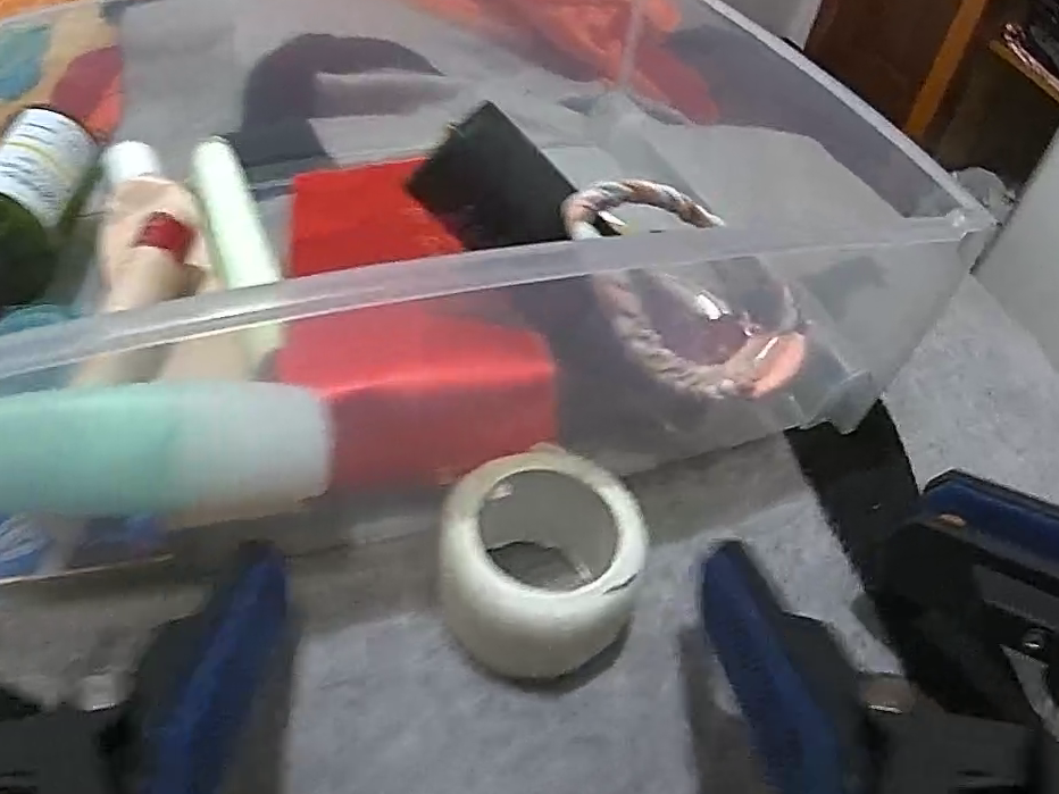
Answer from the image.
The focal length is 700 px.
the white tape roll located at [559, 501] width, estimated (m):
0.035
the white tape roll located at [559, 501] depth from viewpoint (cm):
13.3
